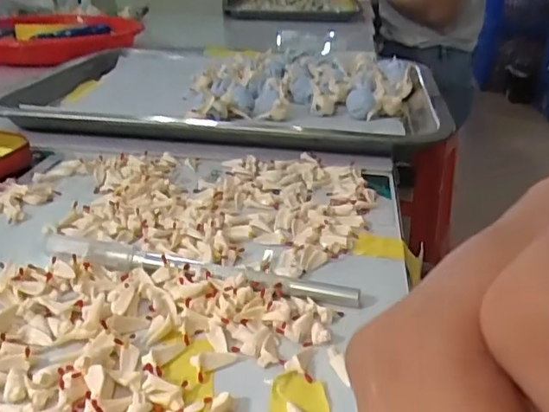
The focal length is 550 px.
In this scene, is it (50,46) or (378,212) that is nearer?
(378,212)

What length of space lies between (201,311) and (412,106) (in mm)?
354

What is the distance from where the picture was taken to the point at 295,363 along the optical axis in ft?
0.641

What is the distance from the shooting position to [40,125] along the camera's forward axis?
415mm

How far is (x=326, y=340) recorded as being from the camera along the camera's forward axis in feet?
0.686

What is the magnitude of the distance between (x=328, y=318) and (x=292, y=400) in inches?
1.75

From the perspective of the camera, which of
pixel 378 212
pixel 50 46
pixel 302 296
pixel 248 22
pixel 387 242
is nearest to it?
pixel 302 296

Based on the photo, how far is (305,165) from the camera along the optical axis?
1.185ft

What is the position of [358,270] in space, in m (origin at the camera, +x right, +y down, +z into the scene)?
(0.040, 0.030, 0.261)

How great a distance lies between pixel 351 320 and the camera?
0.741ft

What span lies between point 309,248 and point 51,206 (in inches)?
5.98

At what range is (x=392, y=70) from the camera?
20.96 inches

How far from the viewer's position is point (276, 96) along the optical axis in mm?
434

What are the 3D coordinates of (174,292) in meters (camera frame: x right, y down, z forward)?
(-0.042, 0.036, 0.232)

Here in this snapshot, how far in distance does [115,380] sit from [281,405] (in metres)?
0.057

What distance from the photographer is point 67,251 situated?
25.8 cm

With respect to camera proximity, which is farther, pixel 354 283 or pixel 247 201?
pixel 247 201

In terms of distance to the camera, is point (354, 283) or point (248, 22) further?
point (248, 22)

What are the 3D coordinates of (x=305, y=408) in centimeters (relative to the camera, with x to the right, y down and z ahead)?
(1.0, 6.7, 18.4)

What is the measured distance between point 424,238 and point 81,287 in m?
1.418

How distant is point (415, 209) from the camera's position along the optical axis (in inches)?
59.29

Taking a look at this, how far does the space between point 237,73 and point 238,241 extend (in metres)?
0.261

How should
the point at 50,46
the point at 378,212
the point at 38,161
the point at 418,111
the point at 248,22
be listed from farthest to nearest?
1. the point at 248,22
2. the point at 50,46
3. the point at 418,111
4. the point at 38,161
5. the point at 378,212
